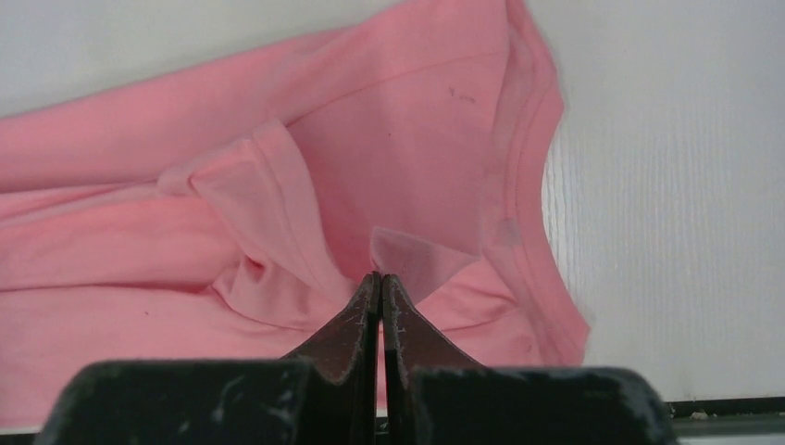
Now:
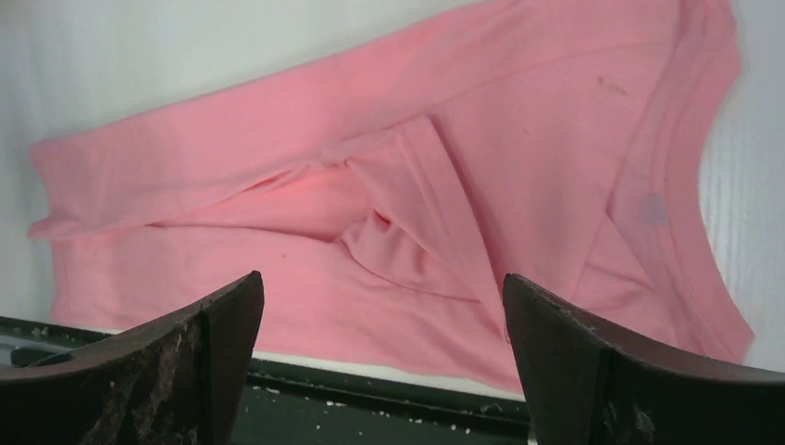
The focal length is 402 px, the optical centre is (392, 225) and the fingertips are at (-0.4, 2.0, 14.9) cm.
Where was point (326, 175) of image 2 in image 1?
[180, 213]
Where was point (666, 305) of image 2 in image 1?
[527, 315]
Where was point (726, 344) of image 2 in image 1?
[571, 338]
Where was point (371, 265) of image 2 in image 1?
[250, 312]
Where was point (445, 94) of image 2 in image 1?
[302, 107]
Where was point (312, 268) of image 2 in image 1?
[183, 322]
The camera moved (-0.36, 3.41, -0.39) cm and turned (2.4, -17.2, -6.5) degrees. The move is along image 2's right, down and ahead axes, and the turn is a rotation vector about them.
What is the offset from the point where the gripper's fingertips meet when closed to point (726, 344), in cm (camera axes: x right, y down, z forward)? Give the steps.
Match in image 1: (571, 338)
Lens distortion: small
Corrected for the turn = (571, 338) rotated by (-2.4, 17.2, 6.5) degrees = (728, 414)
Parallax in y = 414 − 344 = 70 px
Pixels from centre = 414 − 225 = 189 px
Depth = (focal length × move down − pixels from centre × move ahead) ÷ parallax = (402 × 3.41 − 189 × (-0.39)) ÷ 70 = (1370.82 − (-73.71)) ÷ 70 = 1444.53 ÷ 70 = 20.6 cm
Right of the camera ≈ 17.4 cm
Down from the camera ≈ 6.2 cm
From the fingertips = (right, down, depth) − fingertips = (17.4, 6.2, 20.6) − (-0.4, 2.0, 14.9) = (17.8, 4.2, 5.7) cm
Would closing now pinch that exact spot? no
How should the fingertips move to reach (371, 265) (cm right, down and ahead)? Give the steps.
Match in image 1: (250, 312)
Lens distortion: small
Corrected for the turn = (250, 312) rotated by (-2.4, 17.2, 6.5) degrees = (366, 315)
Parallax in y = 315 − 265 = 50 px
Pixels from centre = 315 − 225 = 90 px
Depth = (focal length × move down − pixels from centre × move ahead) ÷ parallax = (402 × 3.41 − 90 × (-0.39)) ÷ 50 = (1370.82 − (-35.1)) ÷ 50 = 1405.92 ÷ 50 = 28.1 cm
Right of the camera = (x − centre x) × depth ÷ focal length = (371 − 392) × 28.1 ÷ 402 = -1.5 cm
Down from the camera = (y − centre y) × depth ÷ focal length = (265 − 225) × 28.1 ÷ 402 = 2.8 cm
From the fingertips = (right, down, depth) − fingertips = (-1.5, 2.8, 28.1) − (-0.4, 2.0, 14.9) = (-1.1, 0.8, 13.2) cm
Would closing now pinch that exact spot? no
